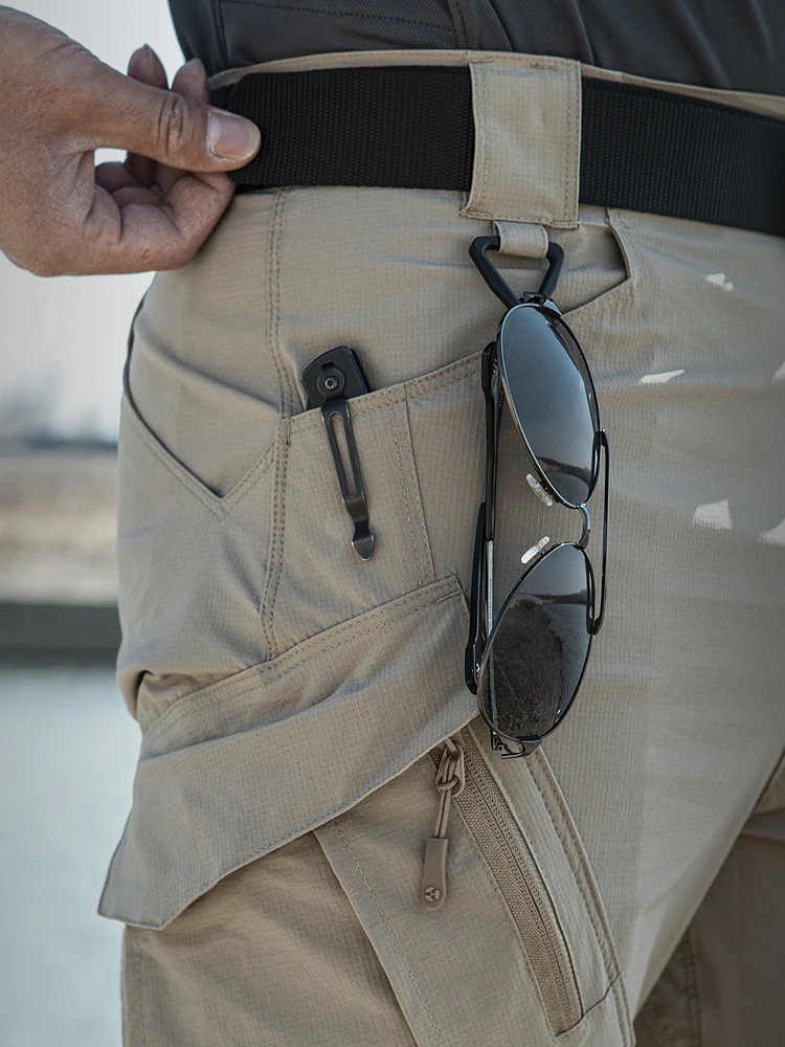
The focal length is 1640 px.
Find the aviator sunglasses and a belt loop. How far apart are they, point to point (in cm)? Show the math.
Aviator sunglasses: at (566, 475), depth: about 49.0 cm
Belt loop: at (524, 139), depth: about 52.3 cm
Difference across the image: about 10.9 cm
Depth difference = 52.3 - 49.0 = 3.3 cm
Straight-line distance = sqrt(difference across the image^2 + depth difference^2) = sqrt(10.9^2 + 3.3^2) = 11.4 cm
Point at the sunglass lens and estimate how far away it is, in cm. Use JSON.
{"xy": [538, 646], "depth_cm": 49.2}
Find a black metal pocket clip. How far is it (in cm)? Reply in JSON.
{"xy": [335, 404], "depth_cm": 50.8}
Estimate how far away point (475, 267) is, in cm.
51.7
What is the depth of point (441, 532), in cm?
50.9
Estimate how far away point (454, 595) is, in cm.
50.7
